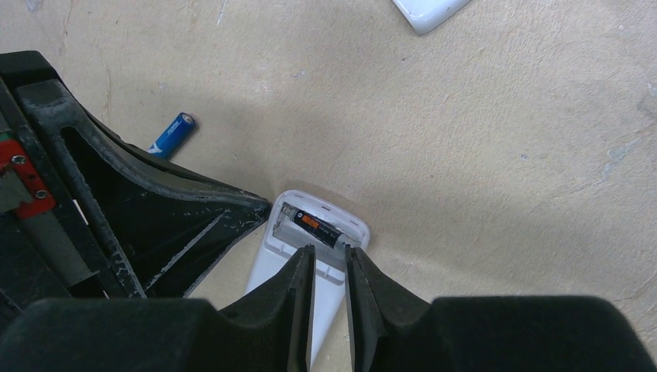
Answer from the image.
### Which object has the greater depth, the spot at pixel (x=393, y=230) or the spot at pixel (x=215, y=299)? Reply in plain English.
Of the spot at pixel (x=393, y=230) and the spot at pixel (x=215, y=299), the one with the larger depth is the spot at pixel (x=215, y=299).

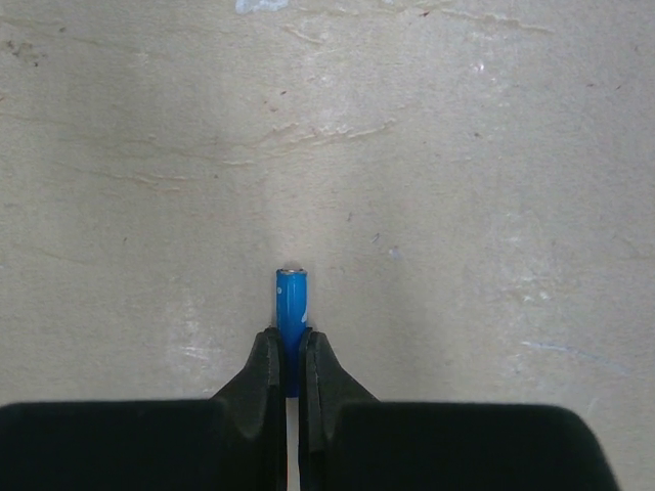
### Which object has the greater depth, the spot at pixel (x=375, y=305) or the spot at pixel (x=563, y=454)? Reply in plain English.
Of the spot at pixel (x=375, y=305) and the spot at pixel (x=563, y=454), the one with the larger depth is the spot at pixel (x=375, y=305).

